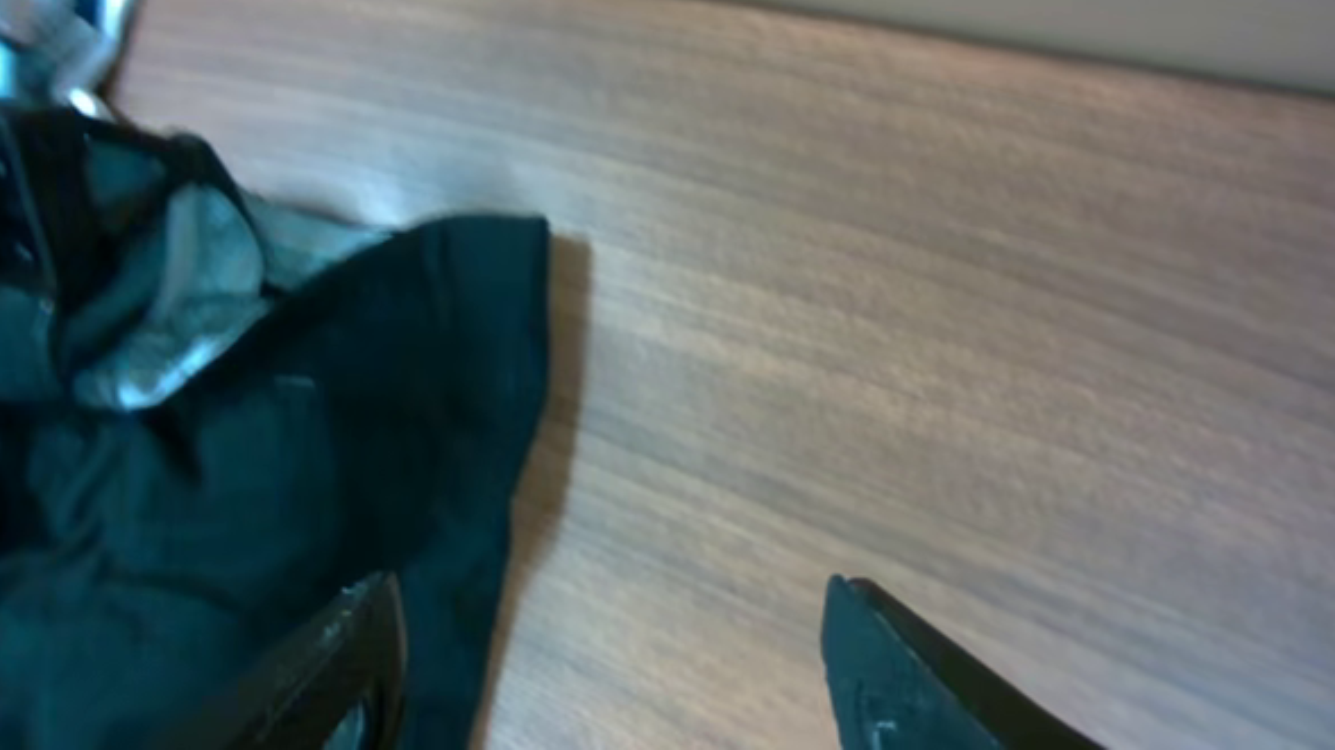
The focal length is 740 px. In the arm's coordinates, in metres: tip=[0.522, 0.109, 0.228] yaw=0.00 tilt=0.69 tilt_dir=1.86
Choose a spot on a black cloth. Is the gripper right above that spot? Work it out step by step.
Black cloth: pixel (141, 538)
Spot straight below the gripper: (754, 539)
Offset right in the image ≈ -0.319 m
Offset up in the image ≈ -0.004 m
Image right, in the arm's axes = (cos(yaw), sin(yaw)) = (cos(0.00), sin(0.00)) = (1.000, 0.000)
Image up, in the arm's axes = (-sin(yaw), cos(yaw)) = (0.000, 1.000)
Move = offset right × image right + offset up × image up = -0.319 × (1.000, 0.000) + (-0.004) × (0.000, 1.000) = (-0.319, -0.004) m
Target = tip + move = (0.522, 0.109) + (-0.319, -0.004) = (0.203, 0.105) m
Length of the move = √((-0.319)² + (-0.004)²) = 0.319 m
Lined up (within 0.02 m)? 0.319 ≥ 0.02, so no
